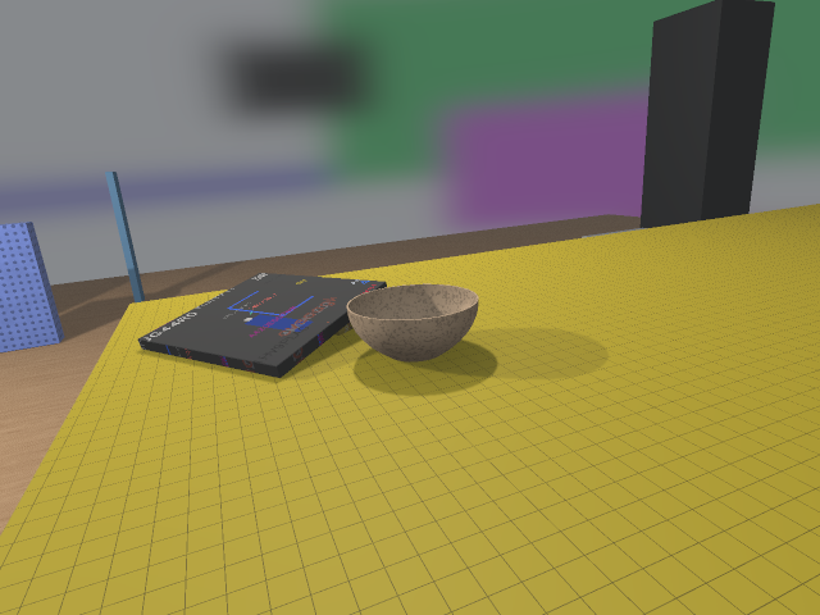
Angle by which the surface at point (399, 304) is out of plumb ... 23 deg
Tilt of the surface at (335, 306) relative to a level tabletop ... 10 deg
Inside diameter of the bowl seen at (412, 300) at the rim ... 99 mm
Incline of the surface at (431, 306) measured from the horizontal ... 62 deg
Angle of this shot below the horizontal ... 16 deg
